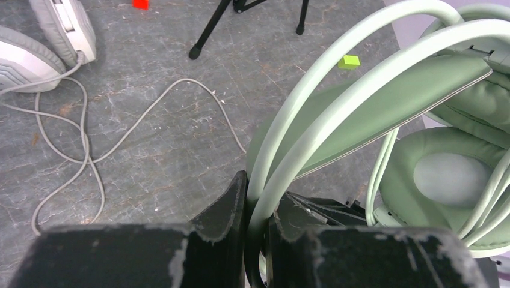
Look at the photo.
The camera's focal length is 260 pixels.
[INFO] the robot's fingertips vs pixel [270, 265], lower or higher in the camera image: higher
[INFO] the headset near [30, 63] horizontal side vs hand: left
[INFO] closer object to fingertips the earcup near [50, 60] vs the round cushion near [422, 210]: the round cushion
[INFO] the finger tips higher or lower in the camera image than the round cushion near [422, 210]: higher
